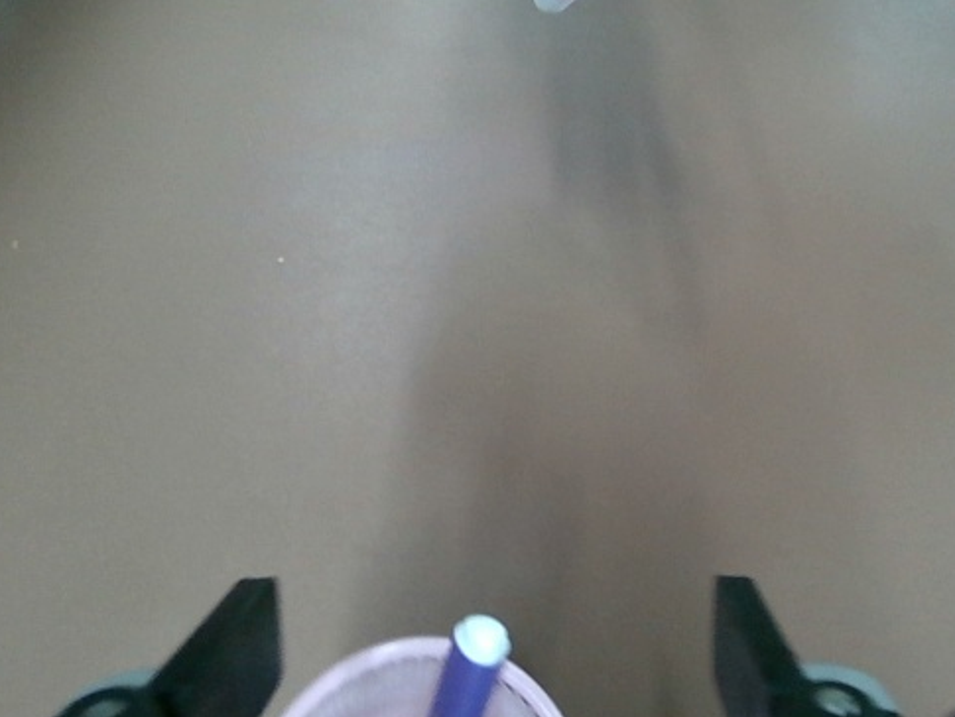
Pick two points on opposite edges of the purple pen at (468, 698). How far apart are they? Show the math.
Actual span ≈ 1.2 cm
Edge pixels: (437, 689), (488, 704)
Span in the image = √((488 - 437)² + (704 - 689)²) = 53 px
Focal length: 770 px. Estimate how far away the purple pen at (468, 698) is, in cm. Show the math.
Depth = focal length × actual span / span in the image = 770 × 1.2 / 53 = 17.4 cm
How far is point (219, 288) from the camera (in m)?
0.40
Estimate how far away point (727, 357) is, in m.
0.43
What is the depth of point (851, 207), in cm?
53.3
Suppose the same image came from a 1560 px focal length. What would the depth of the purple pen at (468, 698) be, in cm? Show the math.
Depth = focal length × actual span / span in the image = 1560 × 1.2 / 53 = 35.3 cm
